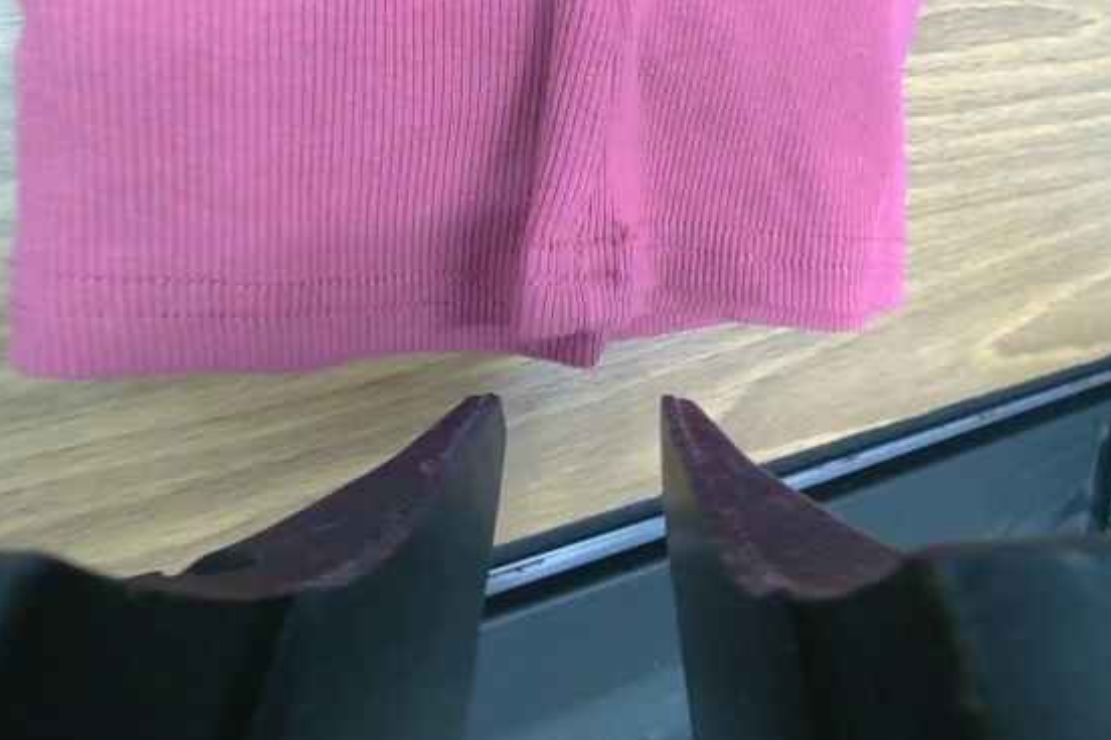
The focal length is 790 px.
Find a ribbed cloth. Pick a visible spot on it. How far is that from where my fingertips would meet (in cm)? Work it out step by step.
Where the fingertips would meet: pixel (580, 415), depth ≈ 14.9 cm
Ribbed cloth: pixel (371, 95), depth ≈ 13.7 cm
Ahead = object depth - fingertip depth = 13.7 - 14.9 = -1.2 cm
Right of the fingertips ≈ -3.6 cm
Down from the fingertips ≈ -5.7 cm
Distance = sqrt(ahead^2 + right^2 + down^2) = sqrt((-1.2)^2 + (-3.6)^2 + (-5.7)^2) = 6.8 cm
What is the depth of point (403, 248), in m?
0.15
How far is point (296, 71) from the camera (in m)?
0.13
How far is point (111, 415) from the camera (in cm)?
14.4
